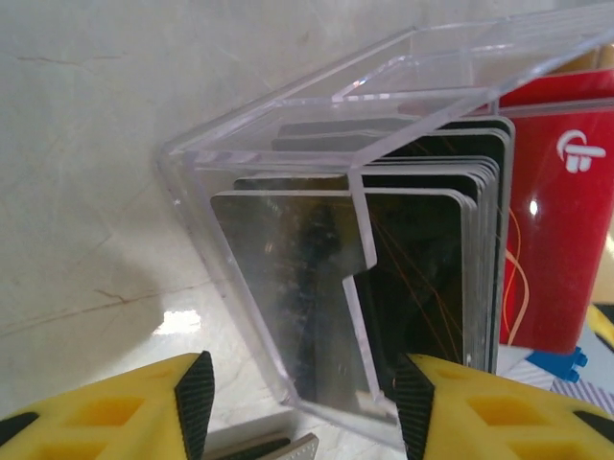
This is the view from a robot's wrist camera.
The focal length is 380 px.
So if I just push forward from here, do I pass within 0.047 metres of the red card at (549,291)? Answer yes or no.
No

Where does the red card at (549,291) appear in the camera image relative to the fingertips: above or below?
Above.

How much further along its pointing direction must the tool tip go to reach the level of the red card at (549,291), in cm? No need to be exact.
3 centimetres forward.

